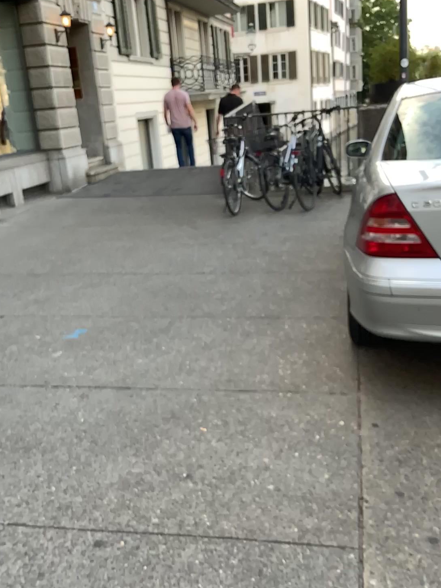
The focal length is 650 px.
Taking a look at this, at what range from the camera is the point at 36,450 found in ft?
9.12

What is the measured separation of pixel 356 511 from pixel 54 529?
1052 millimetres

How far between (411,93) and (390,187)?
1152 millimetres

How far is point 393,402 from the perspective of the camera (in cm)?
301

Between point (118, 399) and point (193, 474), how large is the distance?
83 cm

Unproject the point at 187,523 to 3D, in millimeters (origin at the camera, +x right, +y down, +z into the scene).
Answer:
(-114, 792, 2238)

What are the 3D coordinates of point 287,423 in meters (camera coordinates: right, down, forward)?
(0.30, 0.58, 2.88)

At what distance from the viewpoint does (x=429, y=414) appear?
2888mm

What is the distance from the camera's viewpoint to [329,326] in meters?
4.04

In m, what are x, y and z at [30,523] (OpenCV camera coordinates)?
(-0.67, 0.81, 2.29)

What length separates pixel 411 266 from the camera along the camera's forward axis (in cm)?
276

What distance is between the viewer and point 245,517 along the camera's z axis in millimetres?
2250

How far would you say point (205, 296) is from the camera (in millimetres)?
4756

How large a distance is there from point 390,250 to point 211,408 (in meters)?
1.10

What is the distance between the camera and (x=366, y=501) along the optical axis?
2.29 metres

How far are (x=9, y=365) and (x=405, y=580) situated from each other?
257 centimetres

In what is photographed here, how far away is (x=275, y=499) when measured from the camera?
2342 millimetres

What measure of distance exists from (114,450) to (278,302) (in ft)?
6.77
